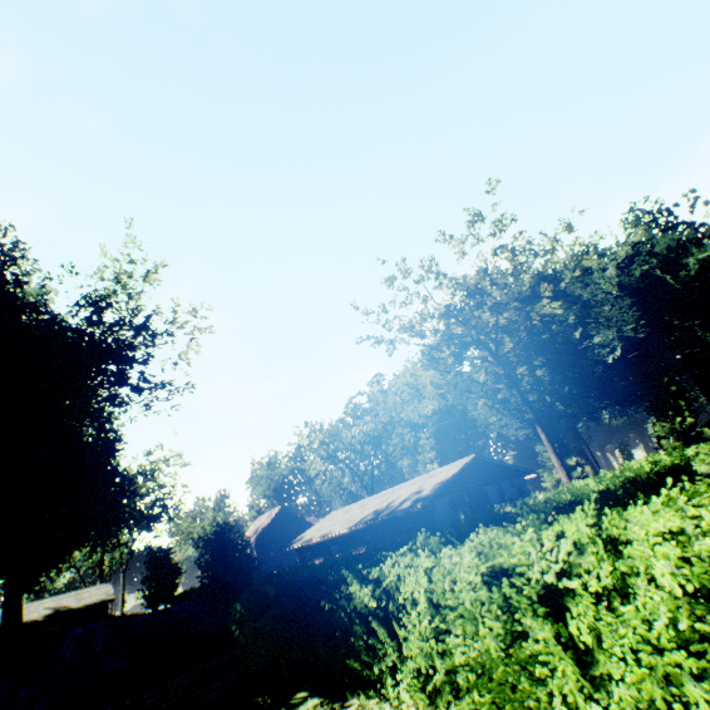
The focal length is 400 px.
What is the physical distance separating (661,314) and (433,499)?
47.7m

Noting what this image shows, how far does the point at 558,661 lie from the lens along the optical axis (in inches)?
194

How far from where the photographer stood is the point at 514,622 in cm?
554

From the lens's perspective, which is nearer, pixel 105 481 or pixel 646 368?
pixel 105 481

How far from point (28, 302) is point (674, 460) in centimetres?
4684

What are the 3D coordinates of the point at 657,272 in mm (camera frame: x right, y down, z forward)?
(40382, -10764, 53460)

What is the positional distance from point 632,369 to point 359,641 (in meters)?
72.5

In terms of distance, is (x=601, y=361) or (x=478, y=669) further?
(x=601, y=361)

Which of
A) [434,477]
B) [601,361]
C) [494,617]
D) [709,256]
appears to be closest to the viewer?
[494,617]

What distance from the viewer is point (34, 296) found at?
3128cm

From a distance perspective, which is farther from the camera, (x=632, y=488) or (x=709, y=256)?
(x=709, y=256)

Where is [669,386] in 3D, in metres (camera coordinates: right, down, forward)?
(42.54, 4.49, 53.81)

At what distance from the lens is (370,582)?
27.7 feet

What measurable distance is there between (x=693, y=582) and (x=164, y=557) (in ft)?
148

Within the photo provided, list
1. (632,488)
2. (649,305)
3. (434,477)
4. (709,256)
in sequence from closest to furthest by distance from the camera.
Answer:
(632,488) < (434,477) < (709,256) < (649,305)

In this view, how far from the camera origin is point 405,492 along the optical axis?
29276 millimetres

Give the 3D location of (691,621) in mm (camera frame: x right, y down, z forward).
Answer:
(3342, 2651, 3870)

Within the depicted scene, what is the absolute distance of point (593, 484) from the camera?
21162 millimetres

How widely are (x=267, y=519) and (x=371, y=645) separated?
60983 millimetres

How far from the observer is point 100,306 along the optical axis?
25021 mm

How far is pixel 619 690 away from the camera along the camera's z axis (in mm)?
4267

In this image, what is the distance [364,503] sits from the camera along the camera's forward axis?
35592 mm

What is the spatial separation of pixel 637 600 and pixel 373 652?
5.39 meters
